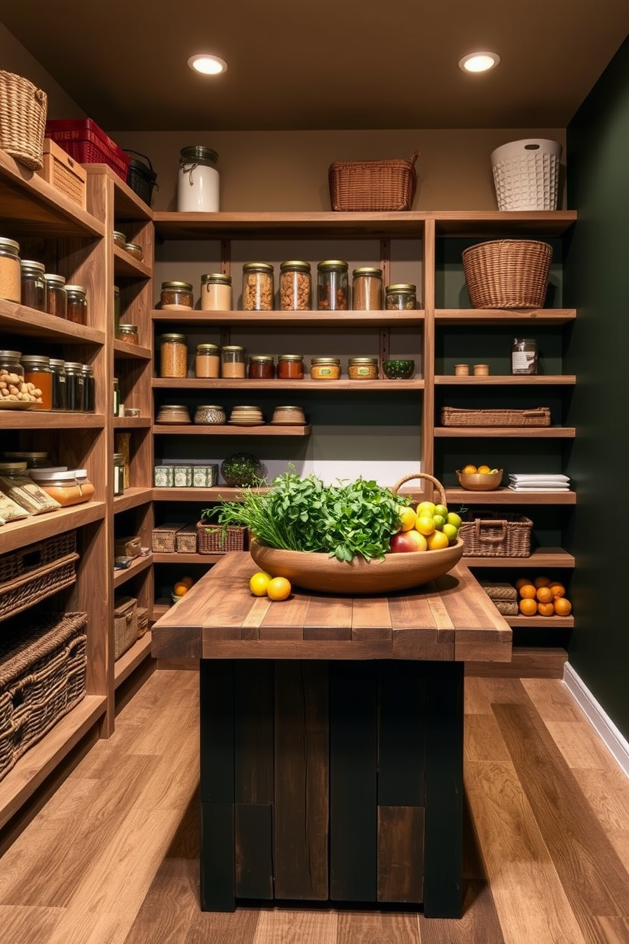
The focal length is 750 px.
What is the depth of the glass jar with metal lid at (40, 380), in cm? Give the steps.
Edges: (34, 355), (44, 410)
Physical size ≈ 18.6 cm
Size in the image = √((44 − 34)² + (410 − 355)²) = 56 px
Distance from the camera = focal length × physical size ÷ size in the image = 750 × 18.6 ÷ 56 = 249.1 cm
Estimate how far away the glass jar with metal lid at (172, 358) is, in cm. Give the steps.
Edges: (173, 333), (173, 378)
Physical size ≈ 22.5 cm
Size in the image = 378 − 333 = 45 px
Distance from the camera = focal length × physical size ÷ size in the image = 750 × 22.5 ÷ 45 = 375.0 cm
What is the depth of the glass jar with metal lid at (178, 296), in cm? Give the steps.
Edges: (160, 294), (193, 294)
Physical size ≈ 16.4 cm
Size in the image = 193 − 160 = 33 px
Distance from the camera = focal length × physical size ÷ size in the image = 750 × 16.4 ÷ 33 = 372.7 cm
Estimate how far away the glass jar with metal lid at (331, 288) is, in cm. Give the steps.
Edges: (333, 260), (332, 311)
Physical size ≈ 24.8 cm
Size in the image = √((333 − 332)² + (311 − 260)²) = 51 px
Distance from the camera = focal length × physical size ÷ size in the image = 750 × 24.8 ÷ 51 = 364.7 cm
